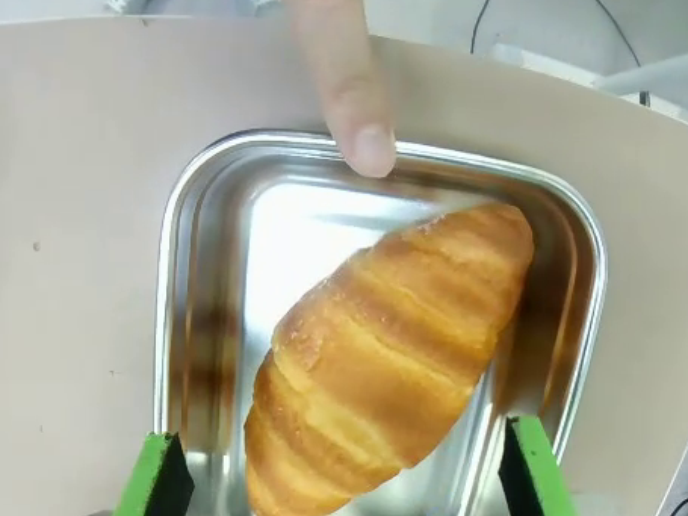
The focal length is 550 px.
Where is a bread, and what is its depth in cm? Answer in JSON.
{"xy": [372, 369], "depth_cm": 14.8}
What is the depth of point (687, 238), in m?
0.19
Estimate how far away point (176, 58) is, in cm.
18.2
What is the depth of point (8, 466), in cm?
23.0
